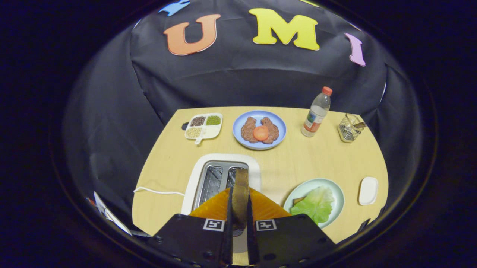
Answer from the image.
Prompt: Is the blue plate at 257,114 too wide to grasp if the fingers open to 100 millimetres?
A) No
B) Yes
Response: B)

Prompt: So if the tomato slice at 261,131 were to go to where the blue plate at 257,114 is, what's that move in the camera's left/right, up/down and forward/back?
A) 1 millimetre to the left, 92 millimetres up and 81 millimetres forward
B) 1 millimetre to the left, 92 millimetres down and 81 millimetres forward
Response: A)

